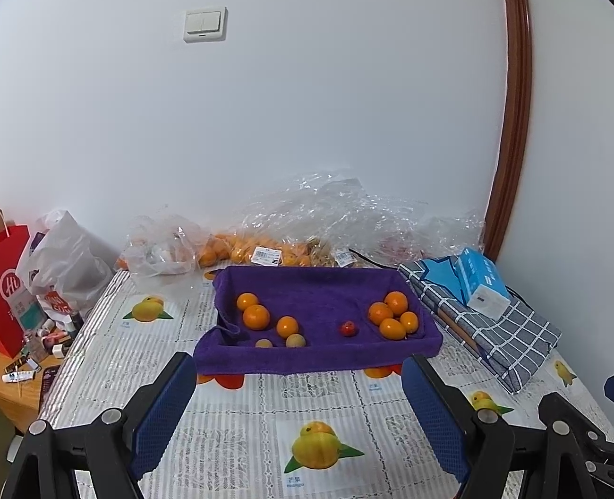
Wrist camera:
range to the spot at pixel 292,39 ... 50.1 centimetres
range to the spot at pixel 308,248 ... 61.7 centimetres
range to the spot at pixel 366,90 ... 57.2 centimetres
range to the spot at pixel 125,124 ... 51.2 centimetres
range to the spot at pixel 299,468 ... 23.4 centimetres
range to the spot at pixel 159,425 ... 7.0 centimetres
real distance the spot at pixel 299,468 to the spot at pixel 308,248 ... 44.3 centimetres
